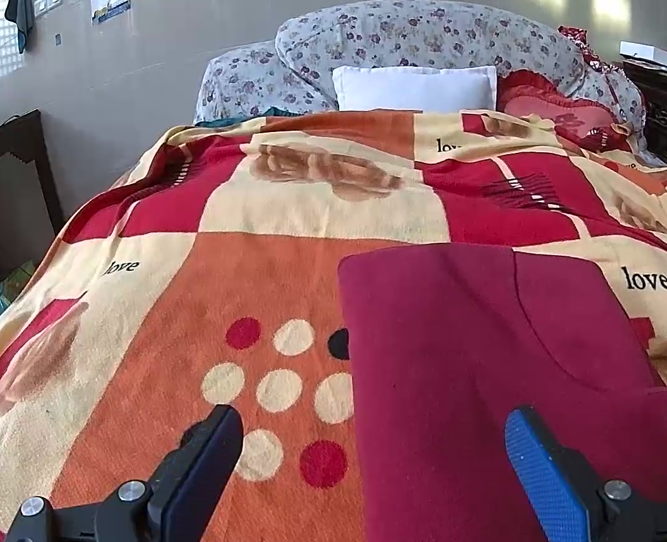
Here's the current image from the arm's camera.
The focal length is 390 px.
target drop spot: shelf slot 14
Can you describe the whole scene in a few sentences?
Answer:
A bed is covered with a patterned blanket in orange, red and cream, with a folded maroon cloth lying on top near the camera. At the far end are a white pillow and a rounded, flower-patterned shape against a grey wall. Two dark gripper fingers reach in from the bottom of the view.
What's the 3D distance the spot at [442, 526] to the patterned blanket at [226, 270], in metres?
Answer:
about 0.286 metres
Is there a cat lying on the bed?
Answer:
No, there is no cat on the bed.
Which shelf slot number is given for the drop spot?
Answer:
The drop spot is shelf slot 14.
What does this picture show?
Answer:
It shows a robot gripper's view of a folded maroon cloth on a bed with a colorful blanket.
